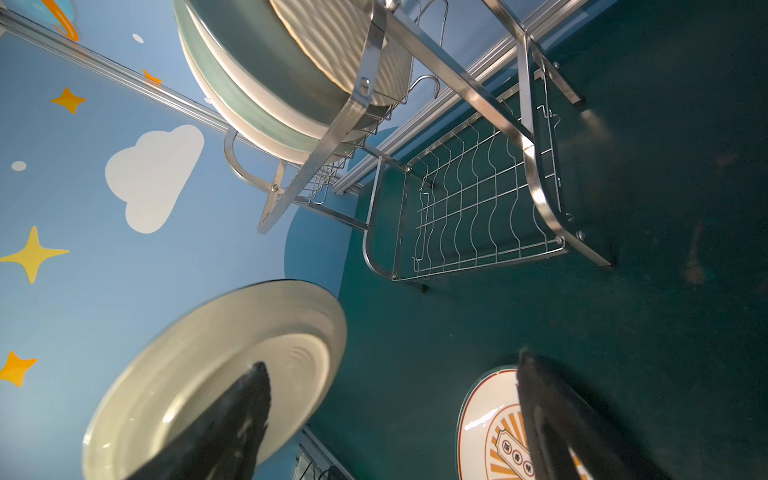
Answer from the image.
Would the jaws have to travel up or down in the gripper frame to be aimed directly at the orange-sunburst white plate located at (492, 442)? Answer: down
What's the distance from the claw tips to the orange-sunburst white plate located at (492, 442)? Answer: 350 millimetres
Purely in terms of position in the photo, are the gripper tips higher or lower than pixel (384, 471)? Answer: higher
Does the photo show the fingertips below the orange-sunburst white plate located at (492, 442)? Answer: no
